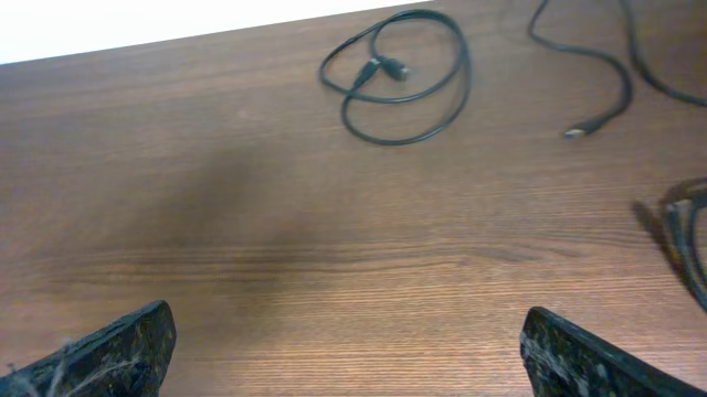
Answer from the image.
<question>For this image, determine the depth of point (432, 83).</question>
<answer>44.9 cm.</answer>
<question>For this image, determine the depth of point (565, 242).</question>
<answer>31.6 cm.</answer>
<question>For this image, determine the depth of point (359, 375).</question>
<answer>28.2 cm.</answer>
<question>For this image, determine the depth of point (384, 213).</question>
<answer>35.8 cm.</answer>
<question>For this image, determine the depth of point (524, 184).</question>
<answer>35.3 cm.</answer>
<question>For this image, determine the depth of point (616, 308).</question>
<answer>28.2 cm.</answer>
